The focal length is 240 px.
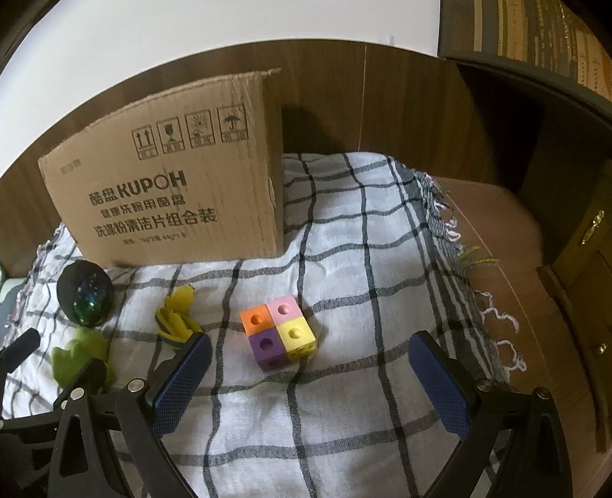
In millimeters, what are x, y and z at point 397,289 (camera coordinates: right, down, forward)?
(72, 31, 181)

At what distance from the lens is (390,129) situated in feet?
1.050

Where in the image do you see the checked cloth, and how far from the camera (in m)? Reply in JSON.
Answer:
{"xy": [345, 238], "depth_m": 0.220}

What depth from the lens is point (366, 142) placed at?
0.336 m

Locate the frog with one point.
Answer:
(79, 358)

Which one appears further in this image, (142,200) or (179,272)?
(179,272)

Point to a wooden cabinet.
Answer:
(590, 277)

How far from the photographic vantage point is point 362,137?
33.0 cm

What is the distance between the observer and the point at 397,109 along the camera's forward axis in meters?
0.297

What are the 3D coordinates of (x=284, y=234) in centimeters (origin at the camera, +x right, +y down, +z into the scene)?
(-2.0, -1.3, 22.6)

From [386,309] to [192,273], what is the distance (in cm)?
16.4

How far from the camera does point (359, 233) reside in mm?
225

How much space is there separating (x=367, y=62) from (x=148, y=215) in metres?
0.317

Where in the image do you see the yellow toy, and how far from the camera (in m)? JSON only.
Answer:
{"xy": [176, 317], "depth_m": 0.160}

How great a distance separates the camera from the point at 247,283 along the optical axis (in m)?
0.191

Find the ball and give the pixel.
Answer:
[85,295]

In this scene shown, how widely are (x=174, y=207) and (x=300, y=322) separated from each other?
4.96 inches

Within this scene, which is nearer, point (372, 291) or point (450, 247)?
point (372, 291)

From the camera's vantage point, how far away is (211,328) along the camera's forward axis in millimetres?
163

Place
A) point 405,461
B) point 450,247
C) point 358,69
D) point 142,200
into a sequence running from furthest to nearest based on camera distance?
point 358,69 → point 450,247 → point 142,200 → point 405,461

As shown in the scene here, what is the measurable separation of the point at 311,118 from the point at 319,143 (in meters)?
0.040

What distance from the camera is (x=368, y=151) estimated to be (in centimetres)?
34.6
